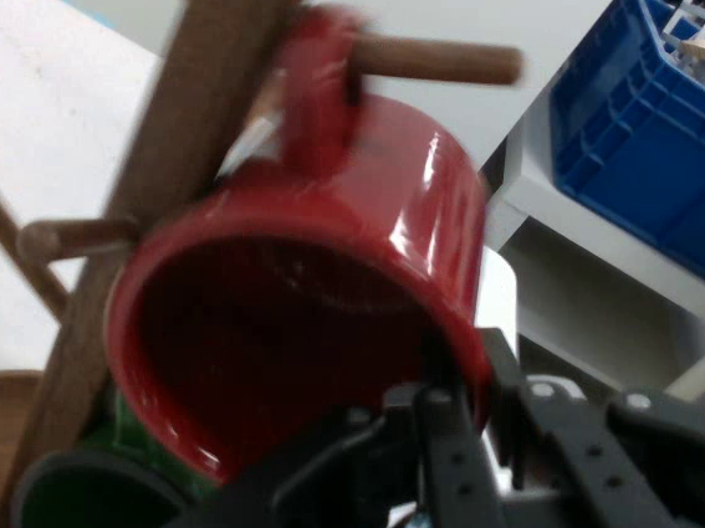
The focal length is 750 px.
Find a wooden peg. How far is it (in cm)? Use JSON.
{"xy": [437, 59], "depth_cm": 16.3}
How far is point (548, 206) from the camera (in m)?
1.111
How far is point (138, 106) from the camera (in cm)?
57.2
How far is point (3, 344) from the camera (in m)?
0.389
